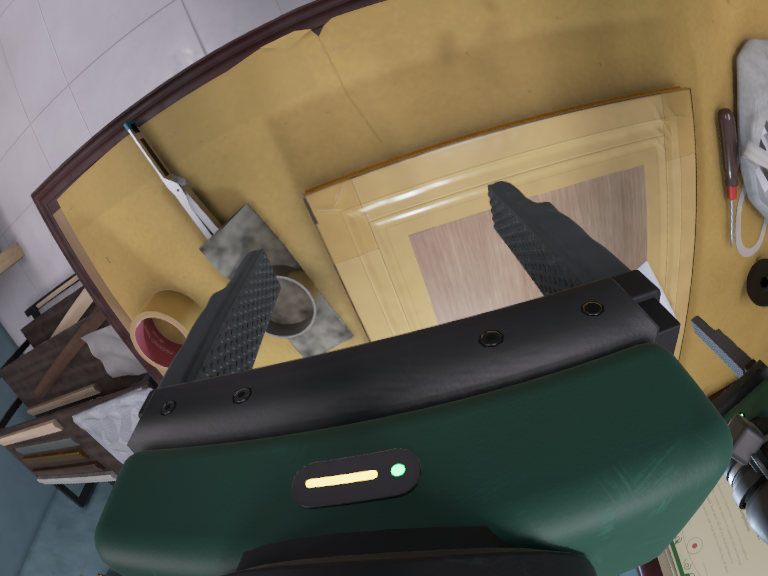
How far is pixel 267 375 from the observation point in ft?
0.255

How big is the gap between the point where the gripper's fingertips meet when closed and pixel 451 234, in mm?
207

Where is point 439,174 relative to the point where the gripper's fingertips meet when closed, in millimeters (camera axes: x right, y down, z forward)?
(53, -79, 156)

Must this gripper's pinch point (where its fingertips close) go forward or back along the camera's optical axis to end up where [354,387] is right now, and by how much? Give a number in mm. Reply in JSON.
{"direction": "back", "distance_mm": 116}

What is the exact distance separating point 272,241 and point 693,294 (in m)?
0.586

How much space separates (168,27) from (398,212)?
106.4 cm

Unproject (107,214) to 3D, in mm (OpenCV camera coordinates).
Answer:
(-322, -86, 368)

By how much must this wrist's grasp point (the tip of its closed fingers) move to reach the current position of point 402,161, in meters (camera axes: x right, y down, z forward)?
(0.019, -0.088, 0.149)

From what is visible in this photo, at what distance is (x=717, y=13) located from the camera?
0.256 m

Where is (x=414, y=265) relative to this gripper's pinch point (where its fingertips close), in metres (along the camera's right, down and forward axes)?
(0.033, 0.001, 0.209)

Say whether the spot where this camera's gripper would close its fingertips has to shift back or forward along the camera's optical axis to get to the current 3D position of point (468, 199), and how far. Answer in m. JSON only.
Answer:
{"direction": "forward", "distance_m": 0.175}

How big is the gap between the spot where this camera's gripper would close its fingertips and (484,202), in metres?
0.211

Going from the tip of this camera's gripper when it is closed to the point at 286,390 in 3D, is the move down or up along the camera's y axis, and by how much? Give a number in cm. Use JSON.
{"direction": "down", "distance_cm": 4.4}

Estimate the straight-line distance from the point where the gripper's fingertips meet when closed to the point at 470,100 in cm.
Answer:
22.8

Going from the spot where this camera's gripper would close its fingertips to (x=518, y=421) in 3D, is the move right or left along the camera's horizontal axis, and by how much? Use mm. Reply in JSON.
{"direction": "right", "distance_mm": 22}

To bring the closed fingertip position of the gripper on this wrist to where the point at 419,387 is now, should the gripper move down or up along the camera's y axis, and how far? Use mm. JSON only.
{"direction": "down", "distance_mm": 41}

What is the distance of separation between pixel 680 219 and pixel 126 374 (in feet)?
4.498

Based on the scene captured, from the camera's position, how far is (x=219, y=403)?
7.3 centimetres

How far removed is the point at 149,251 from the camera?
15.54 inches

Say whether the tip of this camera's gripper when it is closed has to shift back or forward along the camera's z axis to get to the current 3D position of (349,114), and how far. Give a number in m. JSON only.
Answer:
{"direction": "forward", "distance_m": 0.152}
